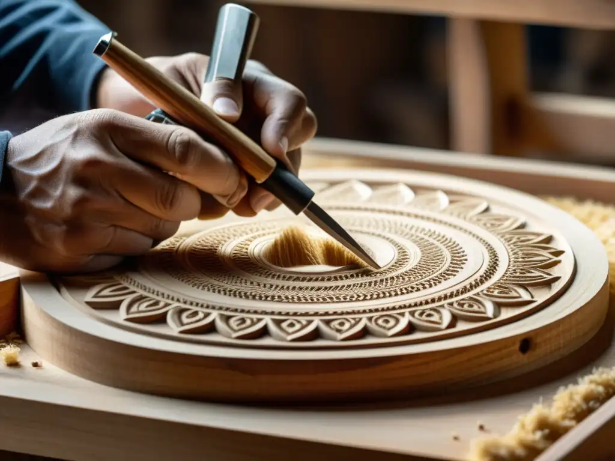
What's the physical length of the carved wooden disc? That's around 11.4 inches.
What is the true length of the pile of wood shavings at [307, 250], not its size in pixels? About 2.1 inches.
